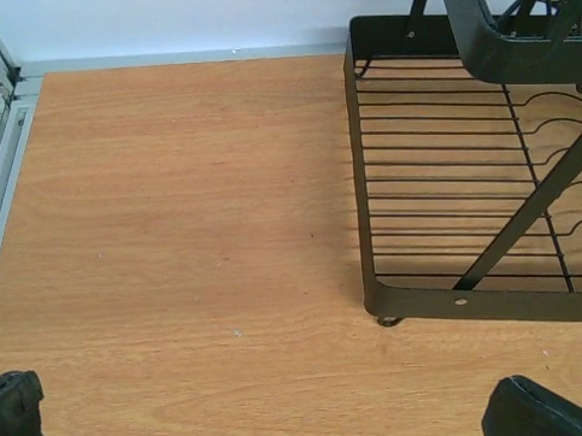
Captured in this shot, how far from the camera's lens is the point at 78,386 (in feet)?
1.08

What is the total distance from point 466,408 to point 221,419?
0.17 metres

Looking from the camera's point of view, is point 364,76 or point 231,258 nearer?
point 231,258

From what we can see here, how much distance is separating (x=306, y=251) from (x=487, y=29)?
0.842 feet

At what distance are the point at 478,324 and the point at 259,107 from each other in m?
0.28

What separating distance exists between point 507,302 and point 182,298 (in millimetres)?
235

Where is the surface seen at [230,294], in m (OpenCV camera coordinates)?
(-0.048, 0.061, 0.372)

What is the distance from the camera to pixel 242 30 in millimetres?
525

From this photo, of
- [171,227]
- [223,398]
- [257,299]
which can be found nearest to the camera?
[223,398]

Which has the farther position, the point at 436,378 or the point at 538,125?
the point at 538,125

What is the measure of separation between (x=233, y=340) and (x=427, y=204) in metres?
0.20

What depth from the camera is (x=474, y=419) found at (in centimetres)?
32.9

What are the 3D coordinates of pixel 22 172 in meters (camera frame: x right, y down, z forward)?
(-0.255, -0.043, 0.431)

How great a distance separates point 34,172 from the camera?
432mm

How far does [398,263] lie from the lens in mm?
391

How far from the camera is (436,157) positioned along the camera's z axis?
0.45 m

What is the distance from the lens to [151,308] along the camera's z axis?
1.193 ft

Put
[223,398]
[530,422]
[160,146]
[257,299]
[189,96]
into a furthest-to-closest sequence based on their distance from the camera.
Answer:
[189,96] > [160,146] > [257,299] > [223,398] > [530,422]

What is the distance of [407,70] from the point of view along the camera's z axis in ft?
1.64

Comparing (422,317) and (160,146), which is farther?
(160,146)

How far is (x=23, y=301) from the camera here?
364 mm

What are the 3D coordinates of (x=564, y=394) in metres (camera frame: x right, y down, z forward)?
(0.193, 0.125, 0.340)

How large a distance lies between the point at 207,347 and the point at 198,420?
52 mm
